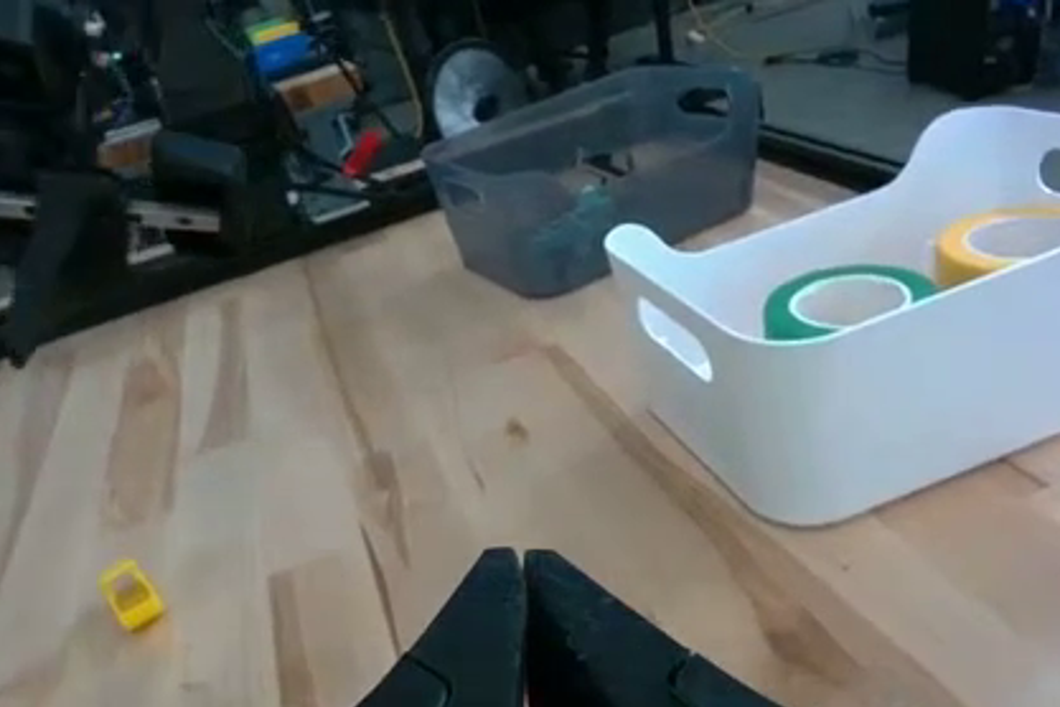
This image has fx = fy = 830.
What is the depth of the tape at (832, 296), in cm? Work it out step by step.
Actual span: about 6.1 cm
Edge pixels: (766, 321), (913, 272)
Span in pixels = sqrt((913 - 766)^2 + (321 - 272)^2) = 155 px
Distance = focal length * actual span / span in pixels = 830 * 6.1 / 155 = 32.7 cm
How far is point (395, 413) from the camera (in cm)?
43.8
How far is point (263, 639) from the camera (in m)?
0.32
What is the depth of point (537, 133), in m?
0.63
